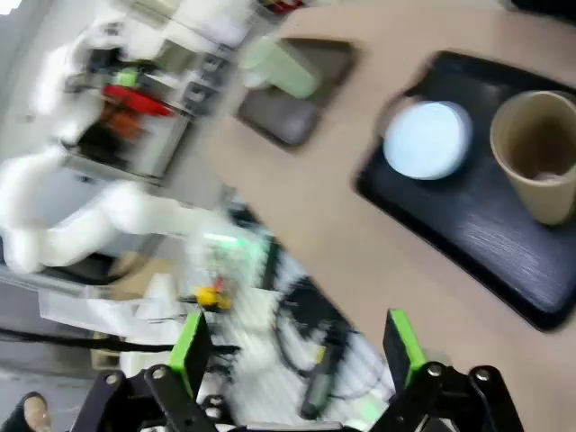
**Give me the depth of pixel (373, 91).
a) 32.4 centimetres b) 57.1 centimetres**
b

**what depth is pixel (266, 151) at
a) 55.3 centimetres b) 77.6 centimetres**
b

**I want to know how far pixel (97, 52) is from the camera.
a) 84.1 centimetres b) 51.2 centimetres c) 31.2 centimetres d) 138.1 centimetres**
b

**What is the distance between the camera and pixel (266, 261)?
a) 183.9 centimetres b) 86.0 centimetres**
b

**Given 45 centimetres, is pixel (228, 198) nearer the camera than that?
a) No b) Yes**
a

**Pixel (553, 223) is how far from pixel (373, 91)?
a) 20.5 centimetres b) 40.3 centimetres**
b

